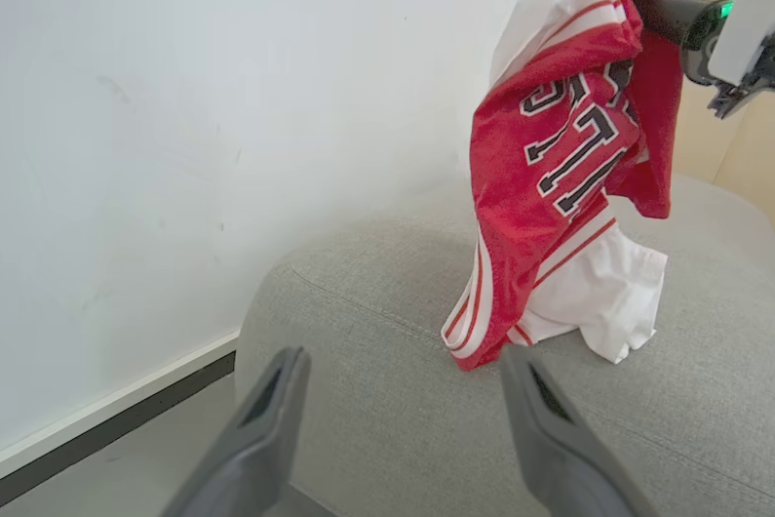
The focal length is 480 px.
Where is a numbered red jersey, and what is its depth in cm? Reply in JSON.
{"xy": [568, 145], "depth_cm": 30.2}
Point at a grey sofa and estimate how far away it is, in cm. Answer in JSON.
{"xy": [695, 417], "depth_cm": 33.1}
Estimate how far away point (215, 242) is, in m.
0.663
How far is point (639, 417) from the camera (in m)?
0.334
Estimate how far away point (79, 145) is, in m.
0.458
